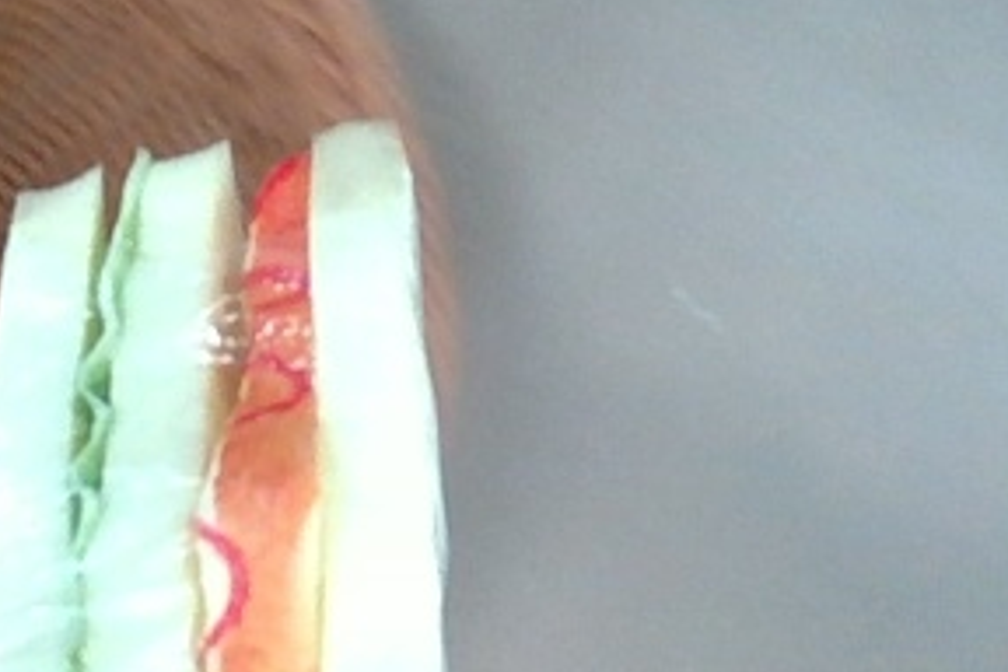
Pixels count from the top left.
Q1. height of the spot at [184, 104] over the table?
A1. Approximately 1.6 cm

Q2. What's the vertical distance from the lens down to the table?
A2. Approximately 35.8 cm

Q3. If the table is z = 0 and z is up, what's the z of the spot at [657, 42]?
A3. Approximately 0.0 cm

